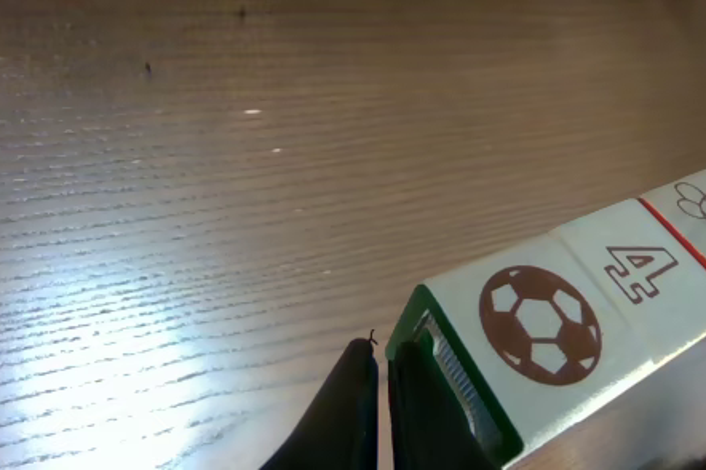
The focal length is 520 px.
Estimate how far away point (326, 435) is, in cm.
6.0
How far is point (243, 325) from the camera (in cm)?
21.2
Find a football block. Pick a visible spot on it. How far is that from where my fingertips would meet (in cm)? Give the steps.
Where the fingertips would meet: at (381, 366), depth ≈ 9.5 cm
Football block: at (564, 315), depth ≈ 8.7 cm
Forward = object depth − fingertip depth = 8.7 − 9.5 = -0.8 cm
Right of the fingertips ≈ 3.1 cm
Down from the fingertips ≈ -1.1 cm
Straight-line distance = √(forward² + right² + down²) = √((-0.8)² + 3.1² + (-1.1)²) = 3.4 cm
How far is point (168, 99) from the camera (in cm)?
18.1
